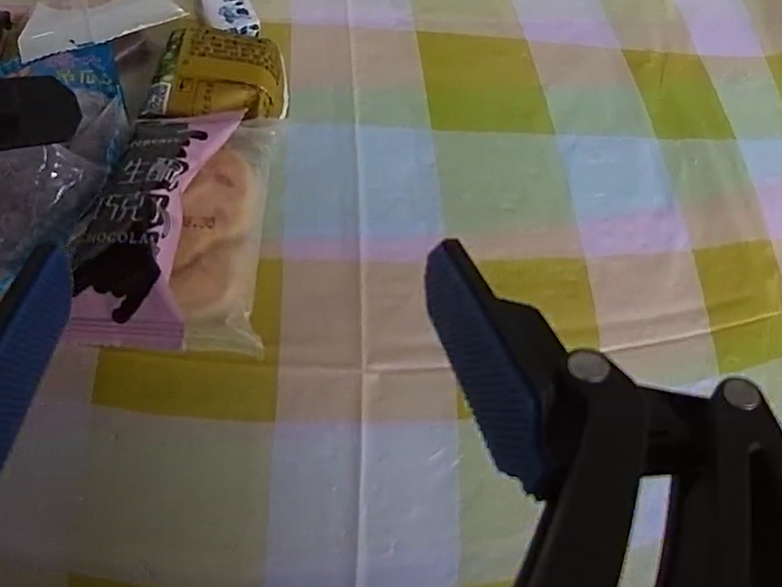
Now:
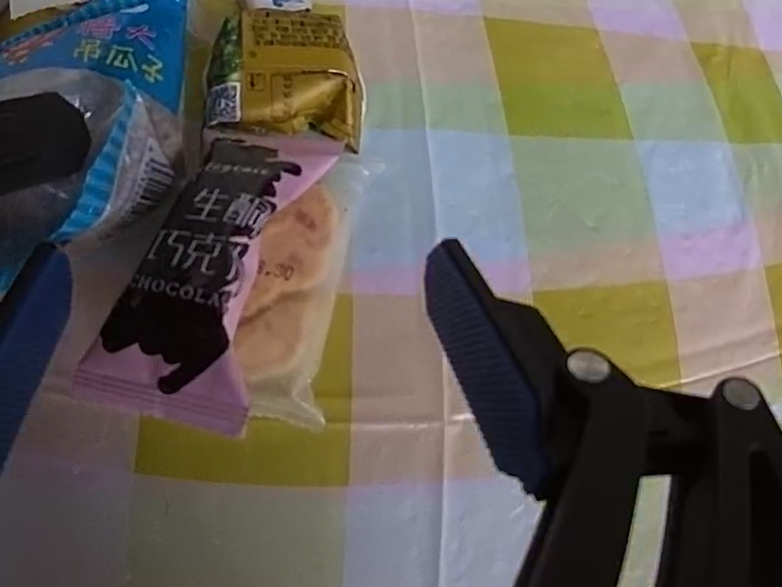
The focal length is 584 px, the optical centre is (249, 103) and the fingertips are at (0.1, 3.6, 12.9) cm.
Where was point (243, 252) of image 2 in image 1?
[165, 202]
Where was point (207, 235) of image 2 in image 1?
[134, 193]
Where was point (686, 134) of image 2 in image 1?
[611, 131]
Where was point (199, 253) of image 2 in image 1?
[129, 207]
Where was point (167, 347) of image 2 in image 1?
[114, 284]
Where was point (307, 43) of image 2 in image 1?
[234, 59]
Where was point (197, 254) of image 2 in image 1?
[128, 208]
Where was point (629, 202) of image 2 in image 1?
[548, 189]
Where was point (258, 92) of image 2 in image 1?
[184, 92]
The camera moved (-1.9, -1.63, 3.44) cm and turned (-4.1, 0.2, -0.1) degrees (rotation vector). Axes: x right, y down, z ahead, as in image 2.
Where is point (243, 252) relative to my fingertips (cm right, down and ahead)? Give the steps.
Same point in image 1: (165, 202)
Lens distortion: small
Corrected for the turn = (165, 202) rotated by (4.1, -0.2, 0.1) degrees = (164, 159)
Parallax in y = 159 − 252 = -93 px
Pixels from centre = 159 − 103 = 56 px
Depth = (focal length × move down − pixels from centre × move ahead) / parallax = (584 × (-1.63) − 56 × 3.44) / (-93) = (-951.92 − 192.64) / (-93) = -1144.56 / (-93) = 12.3 cm
Right of the camera = (x − centre x) × depth / focal length = (243 − 249) × 12.3 / 584 = -0.1 cm
Down from the camera = (y − centre y) × depth / focal length = (252 − 103) × 12.3 / 584 = 3.1 cm
From the fingertips = (right, down, depth) − fingertips = (-0.1, 3.1, 12.3) − (0.1, 3.6, 12.9) = (-0.2, -0.5, -0.6) cm
Is that point where the fingertips would close? yes
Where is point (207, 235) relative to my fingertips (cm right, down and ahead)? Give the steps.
Same point in image 1: (134, 193)
Lens distortion: small
Corrected for the turn = (134, 193) rotated by (4.1, -0.2, 0.1) degrees = (133, 150)
Parallax in y = 150 − 235 = -85 px
Pixels from centre = 150 − 103 = 47 px
Depth = (focal length × move down − pixels from centre × move ahead) / parallax = (584 × (-1.63) − 47 × 3.44) / (-85) = (-951.92 − 161.68) / (-85) = -1113.6 / (-85) = 13.1 cm
Right of the camera = (x − centre x) × depth / focal length = (207 − 249) × 13.1 / 584 = -0.9 cm
Down from the camera = (y − centre y) × depth / focal length = (235 − 103) × 13.1 / 584 = 3.0 cm
From the fingertips = (right, down, depth) − fingertips = (-0.9, 3.0, 13.1) − (0.1, 3.6, 12.9) = (-1.0, -0.6, 0.2) cm
Is that point where the fingertips would close? yes
